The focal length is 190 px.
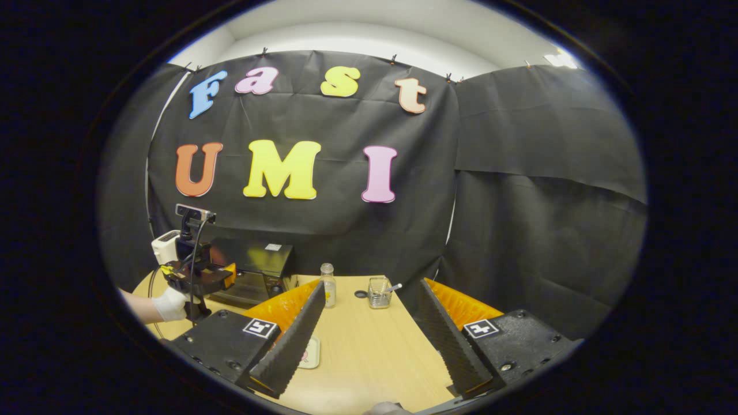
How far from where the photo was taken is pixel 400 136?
34.21 inches

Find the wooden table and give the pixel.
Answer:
(369, 357)

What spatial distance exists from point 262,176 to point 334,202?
1.240 ft

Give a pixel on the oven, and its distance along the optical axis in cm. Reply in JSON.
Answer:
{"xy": [253, 266], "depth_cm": 42.9}

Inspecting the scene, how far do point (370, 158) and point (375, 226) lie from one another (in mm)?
369

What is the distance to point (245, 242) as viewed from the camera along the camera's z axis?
577mm

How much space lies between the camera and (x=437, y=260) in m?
1.029

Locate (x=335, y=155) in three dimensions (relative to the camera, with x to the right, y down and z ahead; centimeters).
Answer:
(-15.9, -29.7, 81.2)

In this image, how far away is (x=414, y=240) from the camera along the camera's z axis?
0.961 meters

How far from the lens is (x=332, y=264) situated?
875 mm

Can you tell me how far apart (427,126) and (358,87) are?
463mm

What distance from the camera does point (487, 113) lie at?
72.4 centimetres

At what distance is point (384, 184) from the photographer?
86.2 cm

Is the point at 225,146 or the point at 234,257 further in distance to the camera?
the point at 225,146

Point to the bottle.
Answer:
(328, 285)

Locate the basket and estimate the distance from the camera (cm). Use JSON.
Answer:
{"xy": [379, 293], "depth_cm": 57.4}

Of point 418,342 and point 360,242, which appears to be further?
point 360,242

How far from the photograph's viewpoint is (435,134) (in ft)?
3.032

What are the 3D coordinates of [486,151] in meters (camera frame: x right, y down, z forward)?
(0.598, -0.350, 0.757)

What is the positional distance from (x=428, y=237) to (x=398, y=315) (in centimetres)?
55.3

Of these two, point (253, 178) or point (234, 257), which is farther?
point (253, 178)
